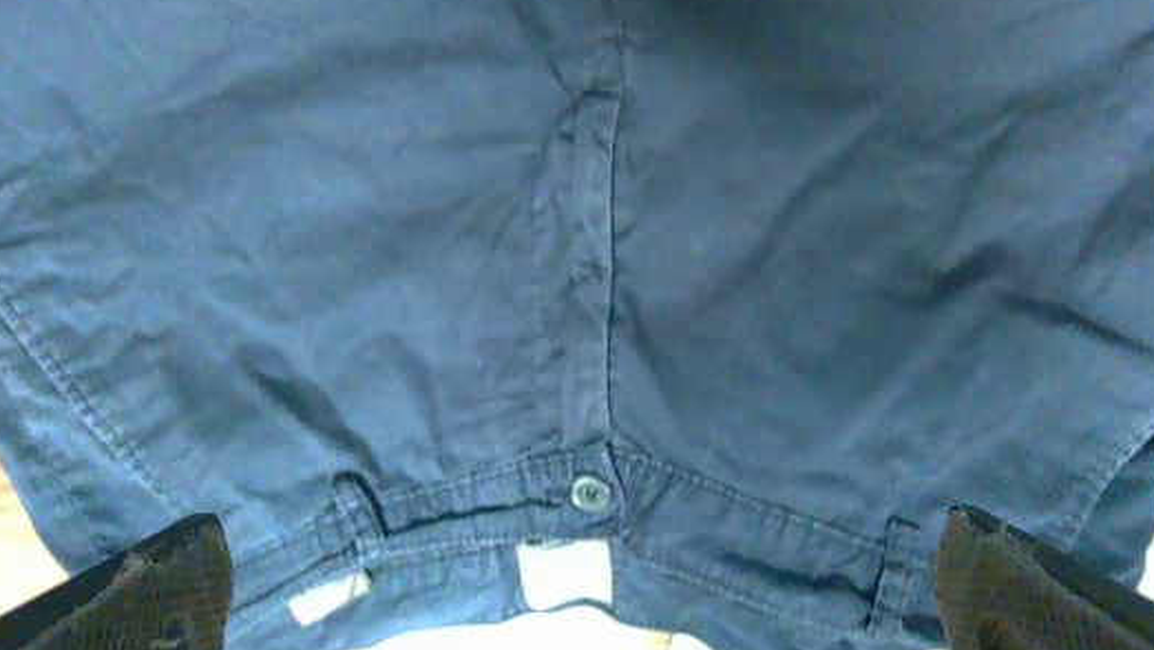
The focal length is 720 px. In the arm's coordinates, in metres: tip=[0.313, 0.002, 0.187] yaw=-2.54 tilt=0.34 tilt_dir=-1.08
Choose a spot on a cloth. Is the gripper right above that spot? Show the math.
Cloth: pixel (668, 235)
Going straight down, the gripper lands at: (560, 359)
Gap right in the image: about 0.038 m
Gap up in the image: about 0.047 m
Image right, in the arm's axes = (cos(yaw), sin(yaw)) = (cos(-2.54), sin(-2.54)) = (-0.824, -0.566)
Image up, in the arm's axes = (-sin(yaw), cos(yaw)) = (0.566, -0.824)
Move = gap right * image right + gap up * image up = 0.038 * (-0.824, -0.566) + 0.047 * (0.566, -0.824) = (-0.005, -0.060) m
New position = tip + move = (0.313, 0.002) + (-0.005, -0.060) = (0.308, -0.058) m
Length of the move = sqrt((-0.005)^2 + (-0.060)^2) = 0.060 m
Lined up (within 0.02 m)? 0.060 >= 0.02, so no
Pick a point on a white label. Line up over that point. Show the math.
White label: pixel (567, 569)
Going straight down, the gripper lands at: (560, 359)
Gap right in the image: about 0.003 m
Gap up in the image: about -0.091 m
Image right, in the arm's axes = (cos(yaw), sin(yaw)) = (cos(-2.54), sin(-2.54)) = (-0.824, -0.566)
Image up, in the arm's axes = (-sin(yaw), cos(yaw)) = (0.566, -0.824)
Move = gap right * image right + gap up * image up = 0.003 * (-0.824, -0.566) + (-0.091) * (0.566, -0.824) = (-0.054, 0.073) m
New position = tip + move = (0.313, 0.002) + (-0.054, 0.073) = (0.259, 0.075) m
Length of the move = sqrt((-0.054)^2 + 0.073^2) = 0.091 m
Already lined up (within 0.02 m)? 0.091 >= 0.02, so no
